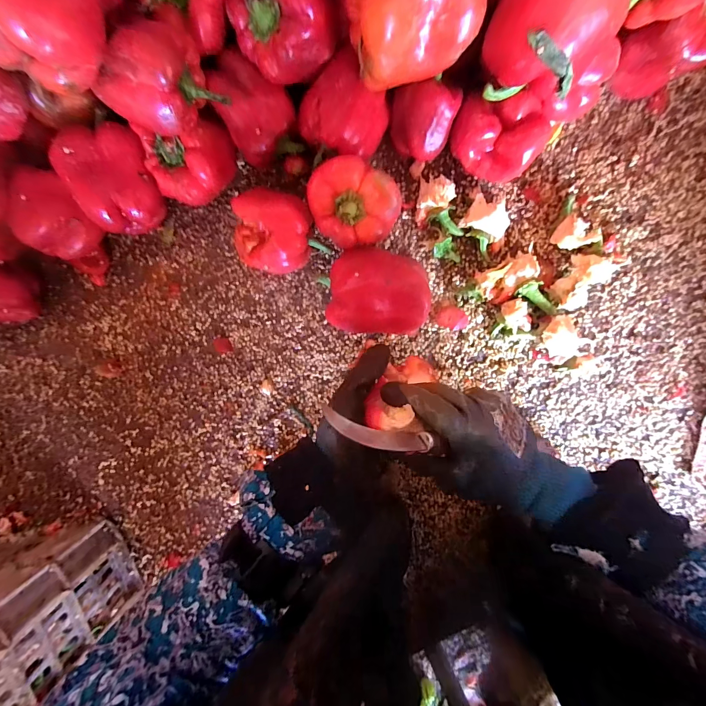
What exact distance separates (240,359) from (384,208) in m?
0.269

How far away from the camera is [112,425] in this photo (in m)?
0.506

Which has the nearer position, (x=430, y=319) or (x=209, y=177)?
(x=209, y=177)

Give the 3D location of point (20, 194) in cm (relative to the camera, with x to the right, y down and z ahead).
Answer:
(-36.7, -17.5, 38.5)

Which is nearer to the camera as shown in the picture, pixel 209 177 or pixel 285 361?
pixel 209 177

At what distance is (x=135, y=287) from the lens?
477mm

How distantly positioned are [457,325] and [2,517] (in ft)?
2.434

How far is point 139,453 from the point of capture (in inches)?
20.03

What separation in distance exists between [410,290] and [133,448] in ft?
1.493

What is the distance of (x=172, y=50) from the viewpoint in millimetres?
300

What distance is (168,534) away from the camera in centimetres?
52.5

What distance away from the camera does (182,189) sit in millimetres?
392

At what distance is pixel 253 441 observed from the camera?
49.2cm

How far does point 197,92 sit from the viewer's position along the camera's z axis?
1.089ft

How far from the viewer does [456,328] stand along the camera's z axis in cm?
45.4

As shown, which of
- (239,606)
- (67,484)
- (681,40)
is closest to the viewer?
(239,606)

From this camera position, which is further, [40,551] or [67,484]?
[67,484]

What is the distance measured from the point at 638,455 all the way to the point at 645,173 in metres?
0.356

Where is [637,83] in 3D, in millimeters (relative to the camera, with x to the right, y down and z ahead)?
(308, -292, 378)

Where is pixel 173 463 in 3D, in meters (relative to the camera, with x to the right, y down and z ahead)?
(-0.262, 0.161, 0.508)

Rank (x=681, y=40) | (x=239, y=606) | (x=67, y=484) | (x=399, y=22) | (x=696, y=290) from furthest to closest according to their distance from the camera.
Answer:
1. (x=67, y=484)
2. (x=696, y=290)
3. (x=681, y=40)
4. (x=399, y=22)
5. (x=239, y=606)

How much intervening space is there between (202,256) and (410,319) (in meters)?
0.291

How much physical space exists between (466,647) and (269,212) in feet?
2.107
